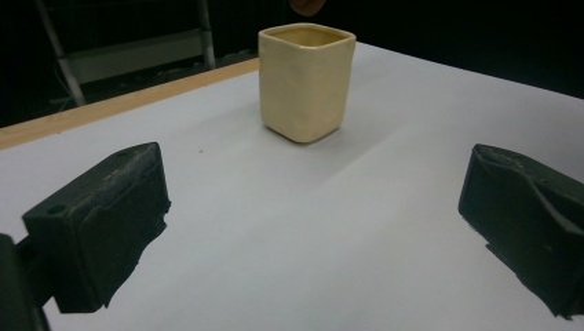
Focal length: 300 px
Measured from the camera, the cream-coloured square cup is 27cm away.
The length of the cream-coloured square cup is about 14cm.
Side to side, the width of the cream-coloured square cup is about 10cm.
